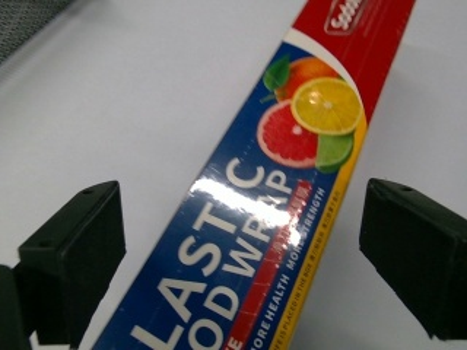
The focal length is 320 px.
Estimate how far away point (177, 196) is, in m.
0.178
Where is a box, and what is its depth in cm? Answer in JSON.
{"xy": [216, 293], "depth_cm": 9.7}
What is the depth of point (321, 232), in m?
0.103
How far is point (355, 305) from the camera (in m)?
0.149
